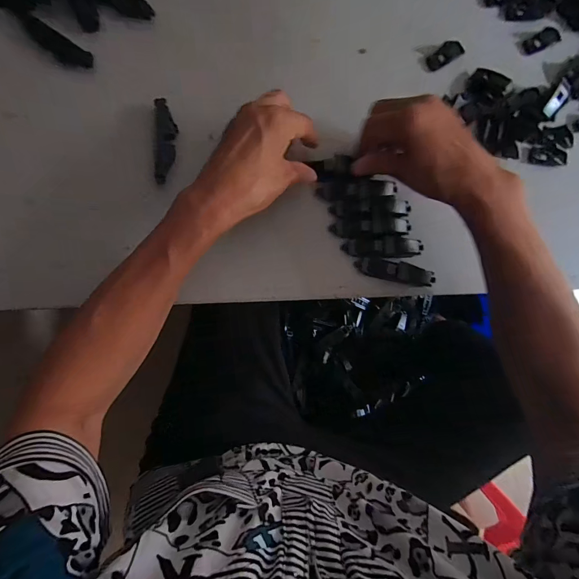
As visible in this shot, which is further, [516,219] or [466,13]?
[466,13]

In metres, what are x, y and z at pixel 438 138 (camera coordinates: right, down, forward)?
(0.115, -0.117, 0.249)

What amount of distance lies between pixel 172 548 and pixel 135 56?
1.413 ft

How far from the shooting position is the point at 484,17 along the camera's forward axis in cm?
36.4

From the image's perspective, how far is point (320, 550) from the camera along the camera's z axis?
218mm

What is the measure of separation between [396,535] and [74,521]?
0.690 feet

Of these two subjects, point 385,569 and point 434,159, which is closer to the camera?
point 385,569

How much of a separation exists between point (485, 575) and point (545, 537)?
5.2cm

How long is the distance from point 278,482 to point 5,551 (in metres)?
0.176

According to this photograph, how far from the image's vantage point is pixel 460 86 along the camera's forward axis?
13.94 inches

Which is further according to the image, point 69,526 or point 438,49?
point 438,49

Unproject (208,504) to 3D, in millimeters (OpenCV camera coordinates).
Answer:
(-61, 162, 242)

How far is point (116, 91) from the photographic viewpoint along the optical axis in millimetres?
324

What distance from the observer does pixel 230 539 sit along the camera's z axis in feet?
0.673

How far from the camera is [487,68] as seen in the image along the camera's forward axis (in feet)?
1.164

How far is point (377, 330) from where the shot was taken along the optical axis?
64.7 centimetres

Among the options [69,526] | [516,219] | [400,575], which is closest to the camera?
[69,526]

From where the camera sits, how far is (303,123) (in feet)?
0.888

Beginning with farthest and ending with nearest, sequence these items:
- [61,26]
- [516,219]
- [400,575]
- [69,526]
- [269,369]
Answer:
[269,369], [61,26], [516,219], [400,575], [69,526]

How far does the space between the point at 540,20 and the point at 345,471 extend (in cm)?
53.4

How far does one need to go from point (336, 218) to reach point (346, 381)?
0.374 metres

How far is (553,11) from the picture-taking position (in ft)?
1.219

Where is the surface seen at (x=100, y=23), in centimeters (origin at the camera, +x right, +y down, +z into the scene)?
(-19.0, -26.8, 32.4)
